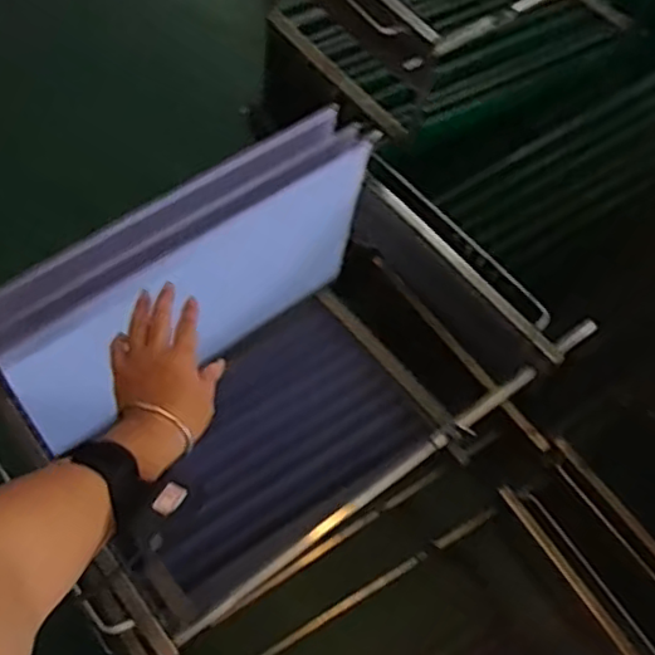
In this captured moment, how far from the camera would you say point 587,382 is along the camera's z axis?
1.119m

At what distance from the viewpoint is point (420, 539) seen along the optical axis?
1043mm

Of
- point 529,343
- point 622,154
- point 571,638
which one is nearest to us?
point 529,343

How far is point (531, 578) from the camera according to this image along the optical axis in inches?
39.38

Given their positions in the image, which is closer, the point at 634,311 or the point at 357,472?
the point at 357,472

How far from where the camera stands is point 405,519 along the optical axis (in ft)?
3.446

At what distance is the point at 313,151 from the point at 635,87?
642 millimetres

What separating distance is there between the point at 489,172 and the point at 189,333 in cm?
63.2

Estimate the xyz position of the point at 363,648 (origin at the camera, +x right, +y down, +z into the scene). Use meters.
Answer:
(0.049, 0.439, 0.996)

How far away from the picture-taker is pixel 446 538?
104.4 centimetres

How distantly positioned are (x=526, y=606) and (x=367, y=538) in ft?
0.735

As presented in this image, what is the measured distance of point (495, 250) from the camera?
105.4 cm

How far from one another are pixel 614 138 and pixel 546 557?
0.632 metres

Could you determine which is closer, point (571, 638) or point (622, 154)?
point (571, 638)

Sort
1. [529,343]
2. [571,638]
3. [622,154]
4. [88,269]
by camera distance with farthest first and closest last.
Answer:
[622,154] > [571,638] > [529,343] > [88,269]

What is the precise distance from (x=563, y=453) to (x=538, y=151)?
0.450m

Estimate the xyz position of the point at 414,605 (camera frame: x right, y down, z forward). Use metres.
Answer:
(0.118, 0.382, 1.011)

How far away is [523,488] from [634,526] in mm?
149

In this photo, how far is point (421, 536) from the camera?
1045 mm

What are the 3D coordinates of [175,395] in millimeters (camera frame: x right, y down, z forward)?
(-126, 56, 603)

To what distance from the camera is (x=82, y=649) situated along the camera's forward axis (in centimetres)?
91.3

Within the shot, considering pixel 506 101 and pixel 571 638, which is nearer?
pixel 571 638

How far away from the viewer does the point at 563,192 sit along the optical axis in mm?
1119
